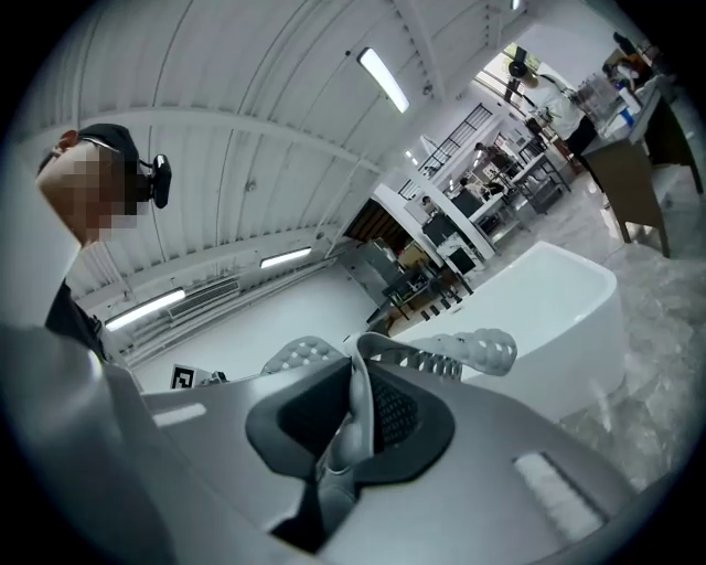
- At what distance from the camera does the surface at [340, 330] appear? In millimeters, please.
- About 3903mm.
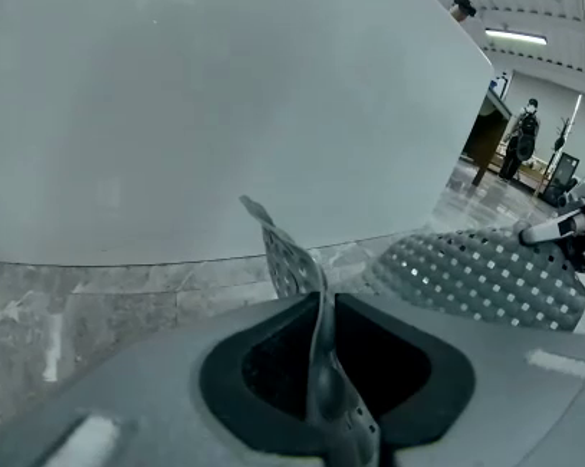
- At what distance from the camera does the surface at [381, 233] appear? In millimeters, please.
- About 580mm.
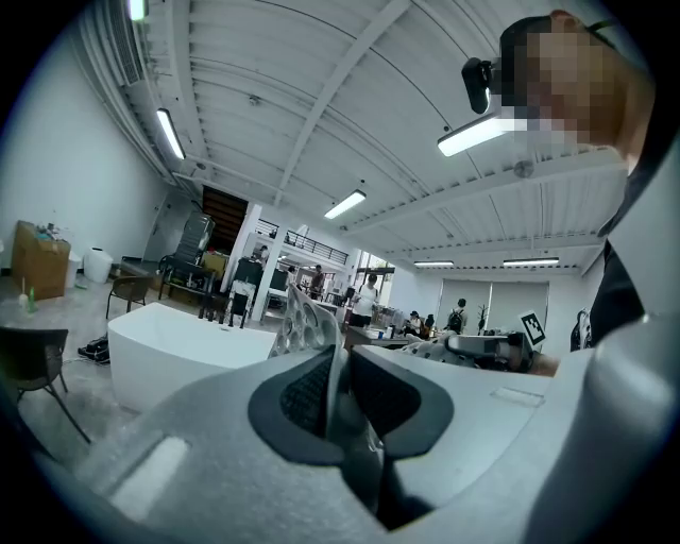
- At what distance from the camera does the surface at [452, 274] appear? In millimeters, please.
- About 3647mm.
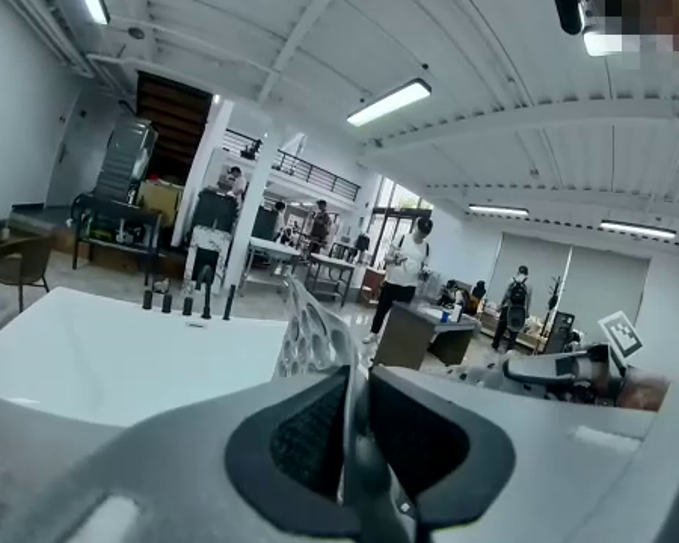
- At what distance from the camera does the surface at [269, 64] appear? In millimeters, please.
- About 1903mm.
